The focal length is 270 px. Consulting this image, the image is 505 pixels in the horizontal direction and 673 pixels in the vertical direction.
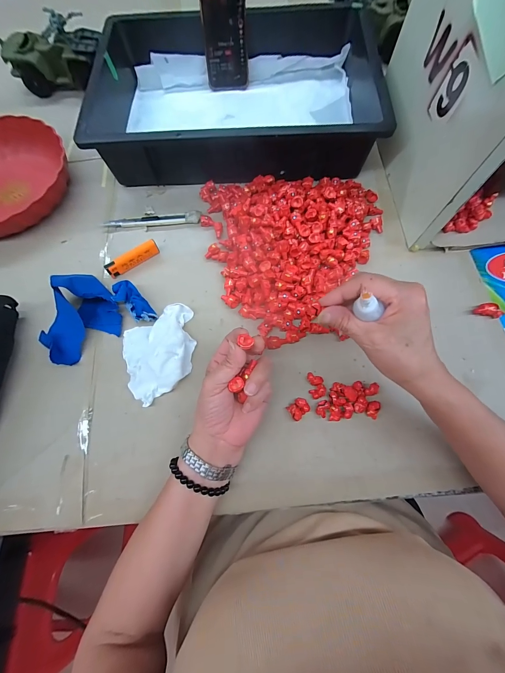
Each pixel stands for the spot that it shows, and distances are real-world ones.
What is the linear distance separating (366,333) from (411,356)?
41 millimetres

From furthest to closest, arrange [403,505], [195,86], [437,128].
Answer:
[195,86], [403,505], [437,128]

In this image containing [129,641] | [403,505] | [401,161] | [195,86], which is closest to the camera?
[129,641]

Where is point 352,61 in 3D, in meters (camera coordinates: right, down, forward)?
(0.184, -0.505, 0.493)

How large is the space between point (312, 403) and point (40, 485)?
343 millimetres

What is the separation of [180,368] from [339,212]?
0.320m

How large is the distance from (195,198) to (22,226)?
0.273m

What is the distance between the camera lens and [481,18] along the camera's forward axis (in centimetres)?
25.9

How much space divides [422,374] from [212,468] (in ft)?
0.727

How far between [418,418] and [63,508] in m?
0.434

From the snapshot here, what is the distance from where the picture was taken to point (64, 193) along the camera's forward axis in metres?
0.443

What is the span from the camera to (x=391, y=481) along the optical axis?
1.041 feet

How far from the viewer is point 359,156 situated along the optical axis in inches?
16.35

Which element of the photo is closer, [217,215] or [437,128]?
[437,128]

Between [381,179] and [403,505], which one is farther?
[381,179]

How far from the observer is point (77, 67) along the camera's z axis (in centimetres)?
51.4

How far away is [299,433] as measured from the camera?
327 millimetres

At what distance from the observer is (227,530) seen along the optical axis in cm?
36.7

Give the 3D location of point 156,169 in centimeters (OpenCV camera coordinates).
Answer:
(-14.9, -25.9, 41.5)

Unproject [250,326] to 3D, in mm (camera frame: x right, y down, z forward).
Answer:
(-2, -14, 374)

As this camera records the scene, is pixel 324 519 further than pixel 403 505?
No

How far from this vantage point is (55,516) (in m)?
0.313

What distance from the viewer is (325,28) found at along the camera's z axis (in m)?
0.485
